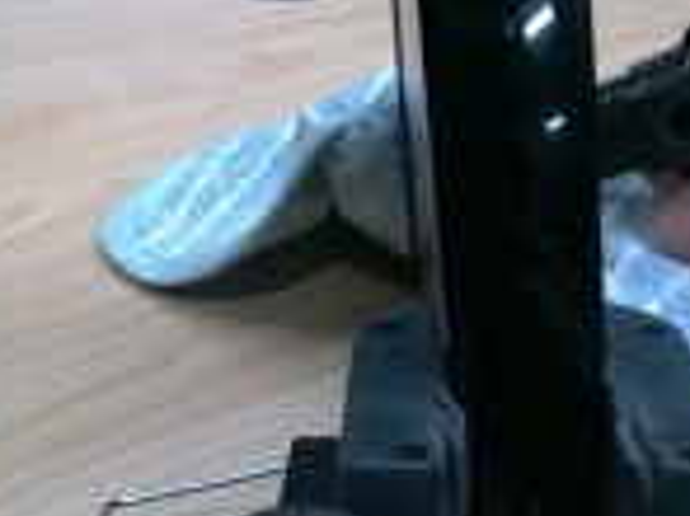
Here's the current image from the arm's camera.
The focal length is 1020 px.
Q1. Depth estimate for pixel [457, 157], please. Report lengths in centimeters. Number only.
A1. 8.5

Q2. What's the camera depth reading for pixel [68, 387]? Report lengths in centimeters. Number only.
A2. 26.8

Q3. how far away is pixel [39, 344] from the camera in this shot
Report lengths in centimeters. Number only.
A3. 28.1

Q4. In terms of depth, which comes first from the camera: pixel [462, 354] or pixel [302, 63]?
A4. pixel [462, 354]

